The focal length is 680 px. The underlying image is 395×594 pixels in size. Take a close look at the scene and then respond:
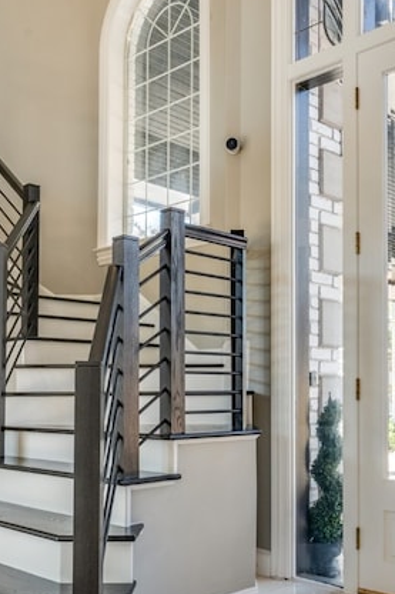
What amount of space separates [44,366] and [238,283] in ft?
4.26

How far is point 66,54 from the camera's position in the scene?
6155mm

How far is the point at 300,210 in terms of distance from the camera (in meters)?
4.03

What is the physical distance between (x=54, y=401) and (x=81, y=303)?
4.17 ft

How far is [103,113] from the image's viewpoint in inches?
234

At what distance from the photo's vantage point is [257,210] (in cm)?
417

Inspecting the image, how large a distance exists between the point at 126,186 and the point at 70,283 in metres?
0.94

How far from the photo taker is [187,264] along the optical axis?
15.5 ft

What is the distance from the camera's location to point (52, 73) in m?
6.15

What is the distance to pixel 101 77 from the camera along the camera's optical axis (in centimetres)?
601

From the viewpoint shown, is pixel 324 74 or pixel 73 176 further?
pixel 73 176

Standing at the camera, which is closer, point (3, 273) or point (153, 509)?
point (153, 509)

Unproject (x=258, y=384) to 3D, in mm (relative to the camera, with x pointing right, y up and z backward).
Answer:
(369, -527, -3981)

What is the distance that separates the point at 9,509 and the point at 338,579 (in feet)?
6.19

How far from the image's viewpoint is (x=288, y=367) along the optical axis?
3867 millimetres

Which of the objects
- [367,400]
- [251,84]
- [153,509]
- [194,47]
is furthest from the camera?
[194,47]

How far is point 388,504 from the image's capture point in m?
3.36

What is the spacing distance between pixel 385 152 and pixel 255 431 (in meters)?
1.61

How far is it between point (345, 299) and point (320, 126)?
111cm

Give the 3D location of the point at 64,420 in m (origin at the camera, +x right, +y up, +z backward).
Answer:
(-0.73, -0.69, -3.79)

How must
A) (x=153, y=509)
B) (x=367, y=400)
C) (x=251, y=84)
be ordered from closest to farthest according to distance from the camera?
(x=153, y=509) < (x=367, y=400) < (x=251, y=84)

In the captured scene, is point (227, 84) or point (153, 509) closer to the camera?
point (153, 509)

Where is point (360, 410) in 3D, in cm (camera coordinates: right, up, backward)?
(87, -61, -352)
